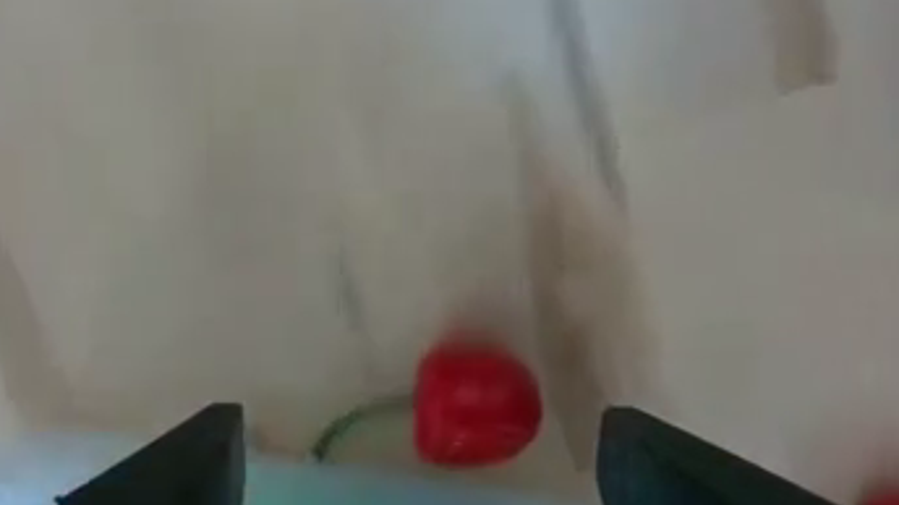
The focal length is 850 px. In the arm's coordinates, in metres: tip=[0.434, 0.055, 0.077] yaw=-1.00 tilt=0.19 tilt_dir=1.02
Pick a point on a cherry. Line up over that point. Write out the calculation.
Cherry: at (476, 404)
Spot straight below the gripper: (424, 288)
Error right in the image ≈ 0.013 m
Error up in the image ≈ -0.026 m
Image right, in the arm's axes = (cos(yaw), sin(yaw)) = (cos(-1.00), sin(-1.00)) = (0.540, -0.841)
Image up, in the arm's axes = (-sin(yaw), cos(yaw)) = (0.841, 0.540)
Move = error right × image right + error up × image up = 0.013 × (0.540, -0.841) + (-0.026) × (0.841, 0.540) = (-0.015, -0.025) m
Target = tip + move = (0.434, 0.055) + (-0.015, -0.025) = (0.419, 0.030) m
Length of the move = √((-0.015)² + (-0.025)²) = 0.029 m
Lined up to begin with (within 0.02 m)? 0.029 ≥ 0.02, so no
